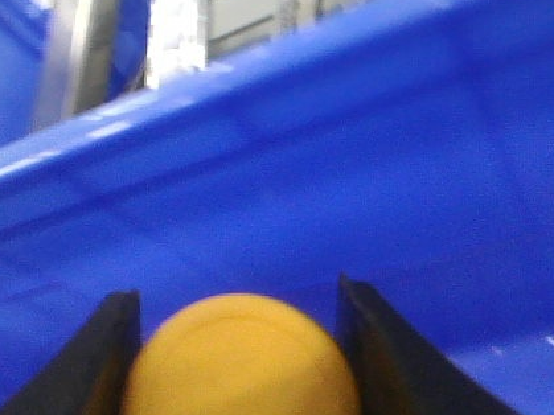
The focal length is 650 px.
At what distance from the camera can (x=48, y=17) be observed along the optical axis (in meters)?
0.580

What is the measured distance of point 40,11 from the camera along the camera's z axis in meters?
0.571

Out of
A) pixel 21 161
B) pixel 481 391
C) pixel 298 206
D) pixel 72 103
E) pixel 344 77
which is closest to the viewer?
pixel 481 391

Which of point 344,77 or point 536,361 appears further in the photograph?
point 536,361

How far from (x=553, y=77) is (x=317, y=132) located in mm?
74

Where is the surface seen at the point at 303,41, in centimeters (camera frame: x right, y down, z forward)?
(0.8, -5.0, 19.5)

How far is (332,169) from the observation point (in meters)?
0.243

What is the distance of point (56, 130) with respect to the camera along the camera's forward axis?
229 millimetres

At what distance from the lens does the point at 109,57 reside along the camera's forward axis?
0.557 metres

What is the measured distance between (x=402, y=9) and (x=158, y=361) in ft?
0.420

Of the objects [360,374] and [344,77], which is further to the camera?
[344,77]

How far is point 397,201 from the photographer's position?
0.872 feet

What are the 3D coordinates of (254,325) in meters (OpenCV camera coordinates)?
(-0.004, 0.018, 0.102)

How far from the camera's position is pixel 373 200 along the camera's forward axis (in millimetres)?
264

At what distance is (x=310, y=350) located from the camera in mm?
101

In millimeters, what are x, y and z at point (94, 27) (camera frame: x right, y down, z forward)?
(-162, -160, 560)

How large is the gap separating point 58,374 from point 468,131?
0.179 metres

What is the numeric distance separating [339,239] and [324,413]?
7.74 inches

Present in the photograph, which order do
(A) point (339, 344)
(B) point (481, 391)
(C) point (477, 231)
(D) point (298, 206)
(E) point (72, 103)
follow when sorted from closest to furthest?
(B) point (481, 391), (A) point (339, 344), (D) point (298, 206), (C) point (477, 231), (E) point (72, 103)

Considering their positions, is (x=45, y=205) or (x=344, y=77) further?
(x=45, y=205)

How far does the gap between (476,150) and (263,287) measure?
132mm

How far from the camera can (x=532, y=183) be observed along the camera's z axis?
261 millimetres
